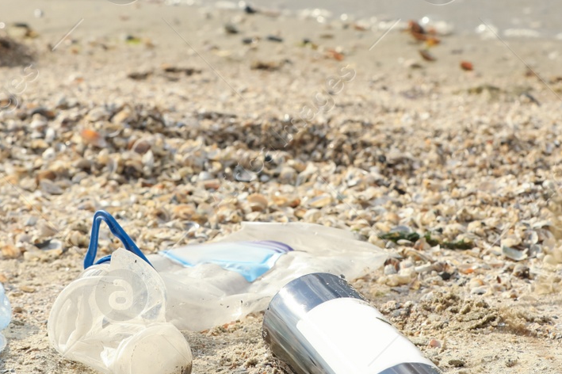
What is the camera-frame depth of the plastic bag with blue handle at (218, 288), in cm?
215.3
